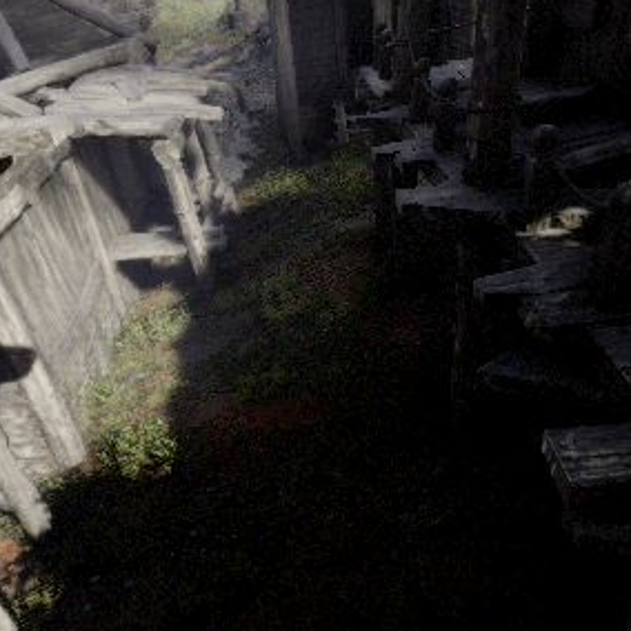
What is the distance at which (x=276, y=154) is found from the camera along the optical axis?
79.2 ft

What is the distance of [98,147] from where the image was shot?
17194 millimetres

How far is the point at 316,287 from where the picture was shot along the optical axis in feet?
48.5

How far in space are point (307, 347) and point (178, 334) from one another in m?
3.53

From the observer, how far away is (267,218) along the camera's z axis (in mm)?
19429

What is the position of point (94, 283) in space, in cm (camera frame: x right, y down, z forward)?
(-469, -57, 1514)

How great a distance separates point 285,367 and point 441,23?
48.6 feet

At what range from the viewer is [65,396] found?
41.5 feet

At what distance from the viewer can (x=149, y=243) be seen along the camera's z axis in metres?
16.6

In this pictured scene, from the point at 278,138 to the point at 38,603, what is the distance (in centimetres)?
1915

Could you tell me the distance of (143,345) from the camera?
1548cm

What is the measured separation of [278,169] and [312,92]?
3.73m

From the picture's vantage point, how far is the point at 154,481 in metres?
10.6

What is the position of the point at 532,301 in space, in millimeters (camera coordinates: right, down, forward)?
(1534, -51, 5297)

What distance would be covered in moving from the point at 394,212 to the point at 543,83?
287 centimetres

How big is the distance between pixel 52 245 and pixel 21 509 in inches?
222

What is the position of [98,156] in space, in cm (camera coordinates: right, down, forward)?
(-502, -346, 1707)

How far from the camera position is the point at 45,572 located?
378 inches

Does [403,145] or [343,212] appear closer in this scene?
[403,145]
